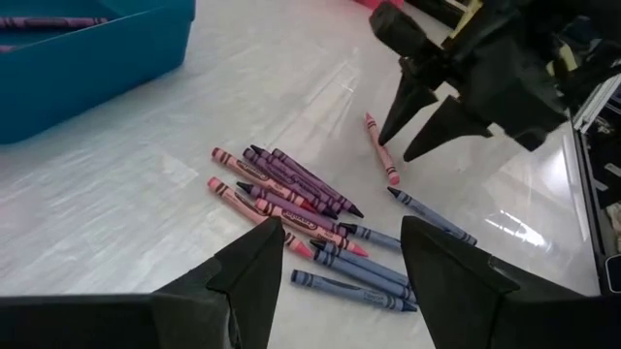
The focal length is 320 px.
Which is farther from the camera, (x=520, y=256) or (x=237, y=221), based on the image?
(x=520, y=256)

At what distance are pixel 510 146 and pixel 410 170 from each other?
0.188 meters

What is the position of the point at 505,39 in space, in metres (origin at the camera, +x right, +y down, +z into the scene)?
(0.140, -0.101, 0.227)

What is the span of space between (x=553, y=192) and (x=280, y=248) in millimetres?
408

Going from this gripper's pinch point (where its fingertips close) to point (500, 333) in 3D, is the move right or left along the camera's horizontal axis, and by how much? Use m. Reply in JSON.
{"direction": "right", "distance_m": 0.025}

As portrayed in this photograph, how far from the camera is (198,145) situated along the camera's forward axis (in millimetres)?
248

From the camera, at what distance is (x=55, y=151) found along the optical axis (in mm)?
205

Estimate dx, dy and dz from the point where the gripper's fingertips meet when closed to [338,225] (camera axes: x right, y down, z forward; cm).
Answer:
(0.8, 1.6, 12.5)

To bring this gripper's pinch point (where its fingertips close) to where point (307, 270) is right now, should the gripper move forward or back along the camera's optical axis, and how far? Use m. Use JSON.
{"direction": "forward", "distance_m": 0.103}

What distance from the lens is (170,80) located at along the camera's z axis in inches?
11.04

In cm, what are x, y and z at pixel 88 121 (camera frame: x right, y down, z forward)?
(-16.3, -4.1, 22.7)

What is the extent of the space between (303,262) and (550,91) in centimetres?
20.6

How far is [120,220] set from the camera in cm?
19.4

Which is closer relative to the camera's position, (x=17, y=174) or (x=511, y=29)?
(x=17, y=174)

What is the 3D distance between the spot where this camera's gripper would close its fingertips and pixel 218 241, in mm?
123

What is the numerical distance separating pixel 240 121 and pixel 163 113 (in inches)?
2.44

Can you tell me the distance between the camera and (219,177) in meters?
0.237

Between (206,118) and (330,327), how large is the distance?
7.50 inches

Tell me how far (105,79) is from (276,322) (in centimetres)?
20.9

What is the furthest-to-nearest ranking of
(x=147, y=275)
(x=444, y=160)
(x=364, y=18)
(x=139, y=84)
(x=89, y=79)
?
(x=364, y=18) → (x=444, y=160) → (x=139, y=84) → (x=89, y=79) → (x=147, y=275)

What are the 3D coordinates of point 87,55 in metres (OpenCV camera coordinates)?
(-0.146, -0.080, 0.202)

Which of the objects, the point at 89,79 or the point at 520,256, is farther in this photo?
the point at 520,256

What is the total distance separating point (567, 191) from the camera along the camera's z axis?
386 millimetres

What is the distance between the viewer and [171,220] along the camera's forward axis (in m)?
0.205

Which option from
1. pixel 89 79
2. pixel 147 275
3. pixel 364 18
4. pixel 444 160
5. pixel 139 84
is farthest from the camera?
pixel 364 18

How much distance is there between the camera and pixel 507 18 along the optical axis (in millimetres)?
225

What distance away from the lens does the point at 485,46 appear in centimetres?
23.7
